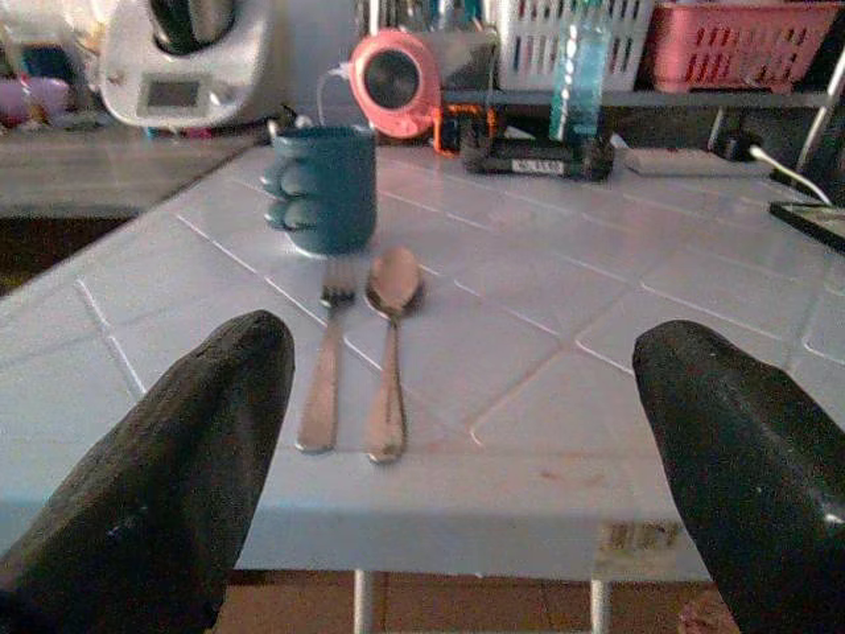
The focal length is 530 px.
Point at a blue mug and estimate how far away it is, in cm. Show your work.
Position in the image: (321, 177)
Edge pixels: (266, 190), (375, 190)
Span in the image = 375 - 266 = 109 px
Real span ~ 8.0 cm
Depth = focal length * real span / span in the image = 530 * 8.0 / 109 = 38.9 cm
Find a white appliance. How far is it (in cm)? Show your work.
Position in the image: (227, 82)
Edge pixels: (101, 64), (281, 64)
Span in the image = 281 - 101 = 180 px
Real span ~ 30.3 cm
Depth = focal length * real span / span in the image = 530 * 30.3 / 180 = 89.2 cm
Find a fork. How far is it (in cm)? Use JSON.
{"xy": [318, 428], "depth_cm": 23.6}
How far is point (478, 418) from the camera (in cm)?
24.9
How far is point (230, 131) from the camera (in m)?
0.91
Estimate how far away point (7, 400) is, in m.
0.25
